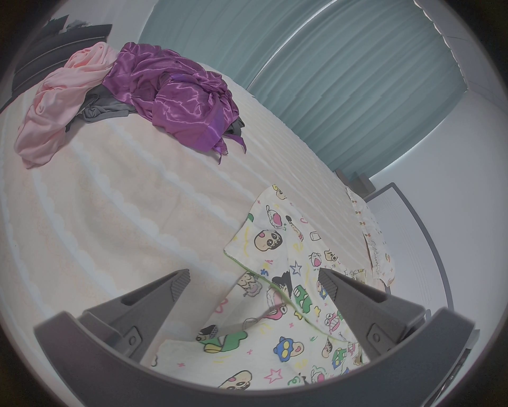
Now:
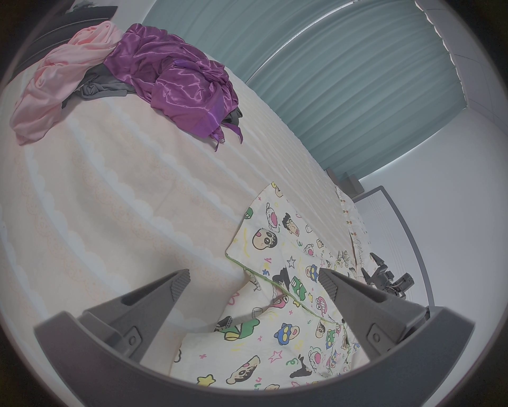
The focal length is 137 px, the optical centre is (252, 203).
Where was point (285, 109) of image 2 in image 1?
[289, 113]
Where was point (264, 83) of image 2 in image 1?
[266, 87]
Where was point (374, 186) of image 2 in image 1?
[386, 184]
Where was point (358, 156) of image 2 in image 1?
[367, 154]
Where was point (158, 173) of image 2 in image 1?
[163, 191]
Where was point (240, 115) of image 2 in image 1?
[243, 125]
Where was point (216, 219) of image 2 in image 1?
[221, 232]
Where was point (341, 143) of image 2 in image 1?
[348, 142]
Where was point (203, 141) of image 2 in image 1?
[206, 155]
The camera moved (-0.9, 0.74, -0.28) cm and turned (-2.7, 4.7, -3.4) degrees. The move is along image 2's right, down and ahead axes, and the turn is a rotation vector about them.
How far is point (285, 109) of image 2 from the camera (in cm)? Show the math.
In image 1: (289, 113)
Lens distortion: too large to triangulate
Estimated depth ≈ 114.6 cm
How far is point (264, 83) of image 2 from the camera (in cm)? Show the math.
In image 1: (266, 87)
Lens distortion: too large to triangulate
Estimated depth ≈ 101.1 cm
